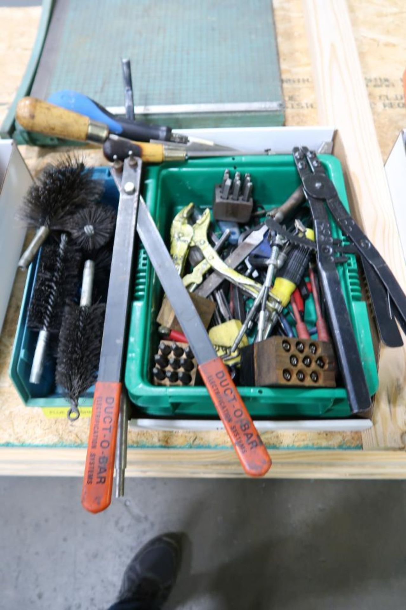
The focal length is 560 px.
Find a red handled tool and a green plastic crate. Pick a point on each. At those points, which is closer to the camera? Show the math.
Red handled tool: pixel (116, 348), depth: about 74.5 cm
Green plastic crate: pixel (149, 294), depth: about 82.1 cm
Depths: 74.5 < 82.1
Answer: red handled tool
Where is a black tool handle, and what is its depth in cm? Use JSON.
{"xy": [338, 313], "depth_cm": 78.7}
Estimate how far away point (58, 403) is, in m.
0.803
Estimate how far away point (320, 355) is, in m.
0.752
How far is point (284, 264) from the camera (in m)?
0.901
